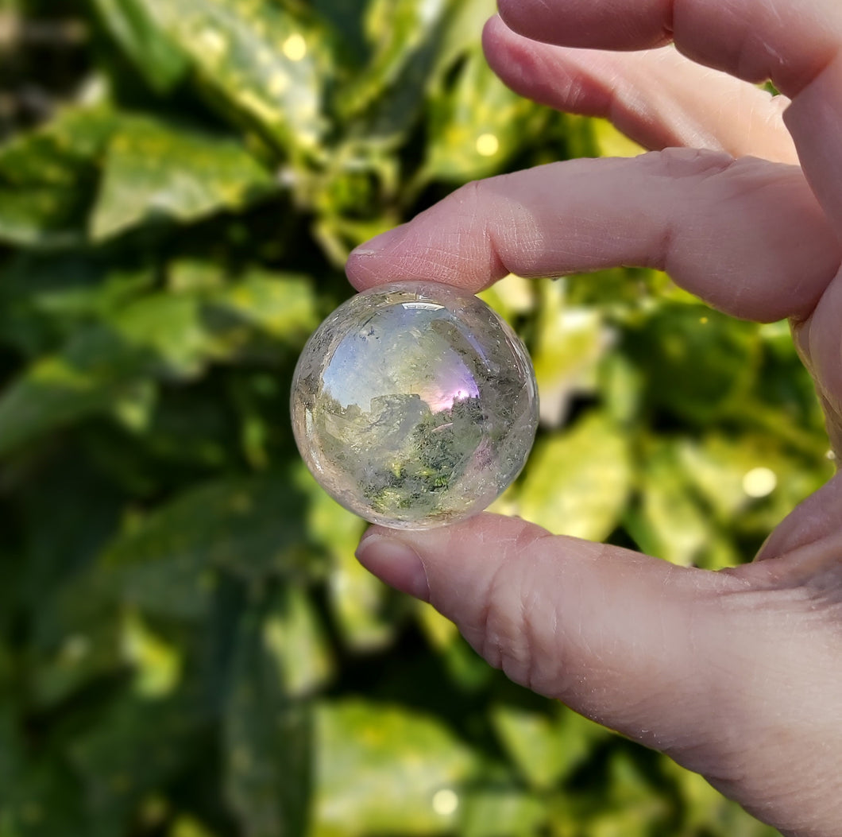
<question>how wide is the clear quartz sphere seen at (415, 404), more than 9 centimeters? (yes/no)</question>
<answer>no</answer>
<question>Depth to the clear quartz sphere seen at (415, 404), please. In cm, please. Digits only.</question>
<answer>18.4</answer>
